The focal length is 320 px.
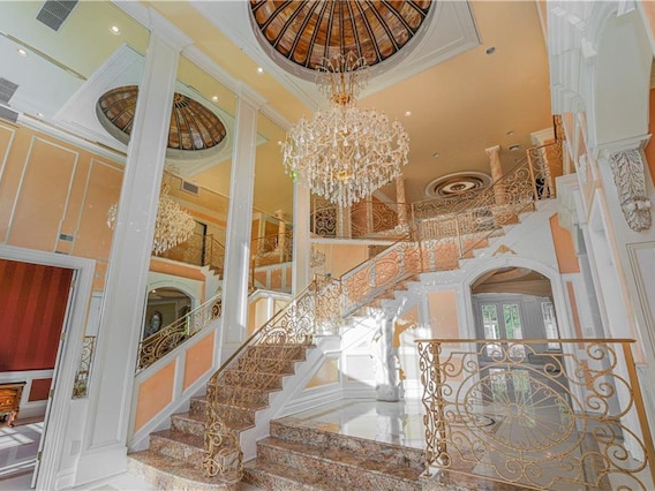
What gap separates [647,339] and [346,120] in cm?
392

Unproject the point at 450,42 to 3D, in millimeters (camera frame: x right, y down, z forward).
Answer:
(2153, -3595, 5713)

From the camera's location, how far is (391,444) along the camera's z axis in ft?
10.3

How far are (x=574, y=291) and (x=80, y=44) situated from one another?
8021 millimetres

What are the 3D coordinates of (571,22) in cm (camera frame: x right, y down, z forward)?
(167, -154, 227)

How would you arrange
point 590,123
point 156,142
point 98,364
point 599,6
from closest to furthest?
1. point 599,6
2. point 590,123
3. point 98,364
4. point 156,142

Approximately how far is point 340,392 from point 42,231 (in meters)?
4.71

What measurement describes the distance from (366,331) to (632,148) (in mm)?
4307

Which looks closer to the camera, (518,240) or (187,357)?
(187,357)

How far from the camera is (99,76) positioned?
390 centimetres

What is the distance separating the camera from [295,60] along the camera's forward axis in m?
5.93

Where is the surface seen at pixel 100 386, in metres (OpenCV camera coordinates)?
(-2.48, 1.54, 3.32)

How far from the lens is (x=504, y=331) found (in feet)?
39.3

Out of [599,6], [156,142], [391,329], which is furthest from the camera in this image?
[391,329]

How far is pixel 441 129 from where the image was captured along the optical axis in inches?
341

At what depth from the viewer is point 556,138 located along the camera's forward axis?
6686 millimetres

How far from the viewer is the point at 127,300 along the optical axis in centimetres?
366

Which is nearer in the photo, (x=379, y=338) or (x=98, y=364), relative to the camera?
(x=98, y=364)

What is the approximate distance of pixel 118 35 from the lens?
4.17m

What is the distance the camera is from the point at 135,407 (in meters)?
3.62

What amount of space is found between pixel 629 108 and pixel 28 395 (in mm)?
9567

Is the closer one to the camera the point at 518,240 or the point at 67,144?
the point at 67,144

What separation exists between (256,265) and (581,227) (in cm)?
501
